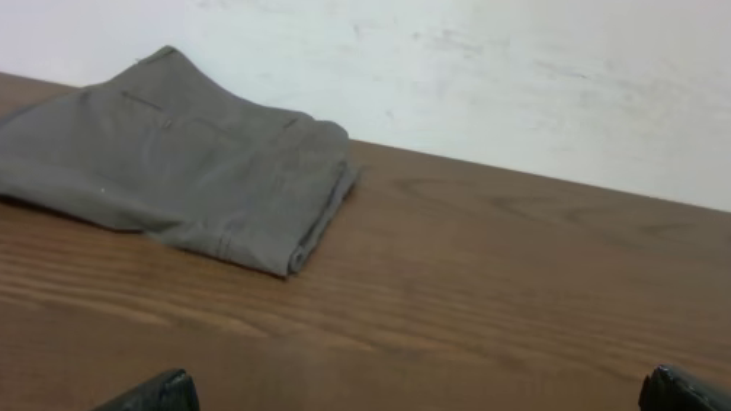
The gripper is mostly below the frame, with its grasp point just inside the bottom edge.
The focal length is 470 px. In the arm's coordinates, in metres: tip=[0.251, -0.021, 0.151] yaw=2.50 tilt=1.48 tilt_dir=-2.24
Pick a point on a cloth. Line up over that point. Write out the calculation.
Cloth: pixel (150, 154)
Going straight down, the gripper lands: below the picture
Error right in the picture ≈ -0.204 m
Error up in the picture ≈ 0.311 m
Picture right, in the arm's axes = (cos(yaw), sin(yaw)) = (cos(2.50), sin(2.50)) = (-0.801, 0.598)
Picture up, in the arm's axes = (-sin(yaw), cos(yaw)) = (-0.598, -0.801)
Move = error right × picture right + error up × picture up = -0.204 × (-0.801, 0.598) + 0.311 × (-0.598, -0.801) = (-0.023, -0.371) m
New position = tip + move = (0.251, -0.021) + (-0.023, -0.371) = (0.228, -0.392) m
Length of the move = √((-0.023)² + (-0.371)²) = 0.372 m
Lined up already (within 0.02 m)? 0.372 ≥ 0.02, so no
